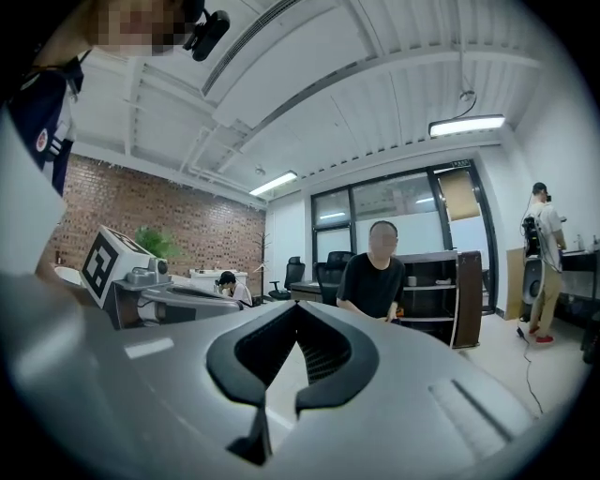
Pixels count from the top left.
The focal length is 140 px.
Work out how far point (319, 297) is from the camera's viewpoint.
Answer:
Maybe 1.55 m.
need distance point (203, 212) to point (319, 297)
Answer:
I'd say 2.70 m.
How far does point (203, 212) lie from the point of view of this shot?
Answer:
It's 2.58 m away.
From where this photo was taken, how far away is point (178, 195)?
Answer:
About 2.17 m.
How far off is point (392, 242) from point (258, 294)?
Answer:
About 3.26 m, straight-line.
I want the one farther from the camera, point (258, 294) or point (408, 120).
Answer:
Point (258, 294) sits farther back.
